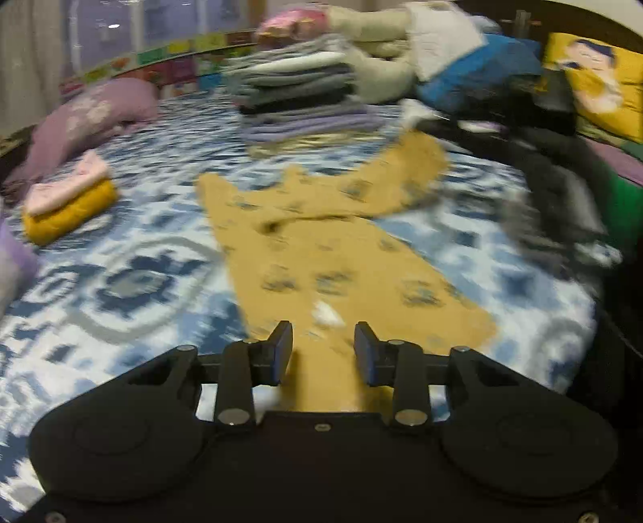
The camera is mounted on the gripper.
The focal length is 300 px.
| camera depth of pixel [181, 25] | 1.132 m. |
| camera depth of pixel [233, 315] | 0.217 m. |
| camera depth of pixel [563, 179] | 0.190 m. |
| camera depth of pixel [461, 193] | 0.363 m. |
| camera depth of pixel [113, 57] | 1.057 m. |
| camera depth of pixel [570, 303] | 0.208 m. |
